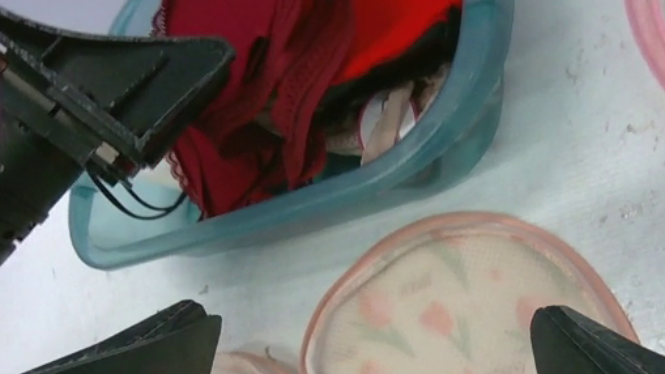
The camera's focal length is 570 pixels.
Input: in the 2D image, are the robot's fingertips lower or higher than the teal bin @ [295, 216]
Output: The robot's fingertips are lower in the 2D image.
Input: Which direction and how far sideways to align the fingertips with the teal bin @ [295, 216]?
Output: For the teal bin @ [295, 216]: 1.6 inches to the left.
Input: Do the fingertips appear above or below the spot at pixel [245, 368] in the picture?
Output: In the picture, the fingertips are above the spot at pixel [245, 368].
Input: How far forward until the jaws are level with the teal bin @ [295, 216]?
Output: Something like 4.7 inches.
